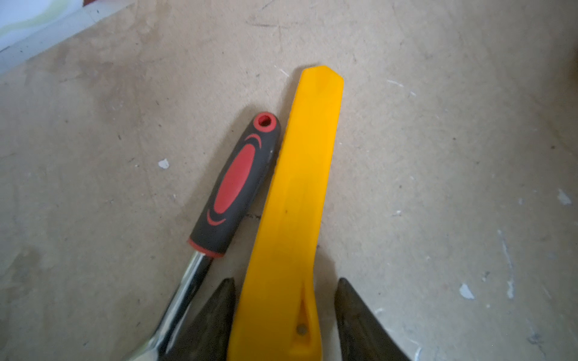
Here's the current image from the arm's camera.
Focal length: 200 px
**How long would the red-and-black tool handle be if I held it up to a ruler (centimeters)? Round it.**
Approximately 7 centimetres.

**From this photo, how wide is the red-and-black tool handle (centimeters)? Round it.**
Approximately 2 centimetres.

